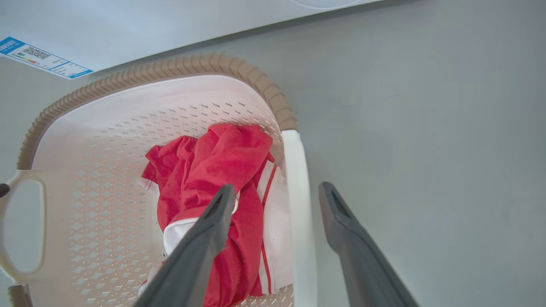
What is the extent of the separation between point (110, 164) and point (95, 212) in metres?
0.055

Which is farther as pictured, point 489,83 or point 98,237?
point 98,237

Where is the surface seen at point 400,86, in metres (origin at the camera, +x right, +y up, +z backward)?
(0.128, 0.068, -0.203)

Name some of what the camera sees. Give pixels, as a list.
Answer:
- blue label (38,57)

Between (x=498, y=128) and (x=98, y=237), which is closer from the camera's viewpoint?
(x=498, y=128)

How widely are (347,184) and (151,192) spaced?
24.2 cm

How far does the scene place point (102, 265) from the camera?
22.6 centimetres

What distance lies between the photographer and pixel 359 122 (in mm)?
214

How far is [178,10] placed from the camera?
183 millimetres

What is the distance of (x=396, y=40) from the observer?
0.205 m

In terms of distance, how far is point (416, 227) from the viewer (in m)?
0.188

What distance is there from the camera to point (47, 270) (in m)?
0.184

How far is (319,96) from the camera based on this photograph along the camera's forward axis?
0.754ft

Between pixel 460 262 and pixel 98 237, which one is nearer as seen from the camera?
pixel 460 262

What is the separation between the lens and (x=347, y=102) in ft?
0.721

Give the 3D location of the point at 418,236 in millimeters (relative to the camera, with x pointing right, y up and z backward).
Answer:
(134, -75, -187)

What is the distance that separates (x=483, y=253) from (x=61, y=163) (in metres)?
0.402

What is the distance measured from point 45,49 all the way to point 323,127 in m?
0.342
